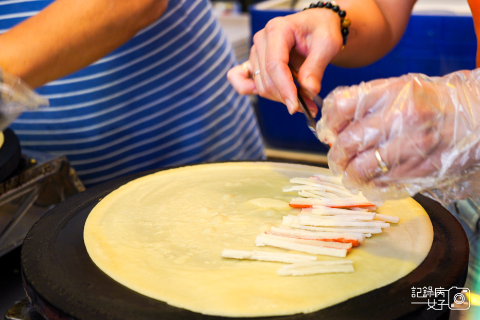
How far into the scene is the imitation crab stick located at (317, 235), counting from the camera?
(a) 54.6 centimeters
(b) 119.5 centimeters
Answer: a
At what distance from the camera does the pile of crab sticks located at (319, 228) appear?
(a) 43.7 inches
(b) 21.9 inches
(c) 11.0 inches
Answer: b
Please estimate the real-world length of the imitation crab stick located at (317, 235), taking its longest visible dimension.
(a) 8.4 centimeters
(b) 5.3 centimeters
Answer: a
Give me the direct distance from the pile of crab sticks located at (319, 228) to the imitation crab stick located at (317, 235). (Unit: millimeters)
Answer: 12 millimeters
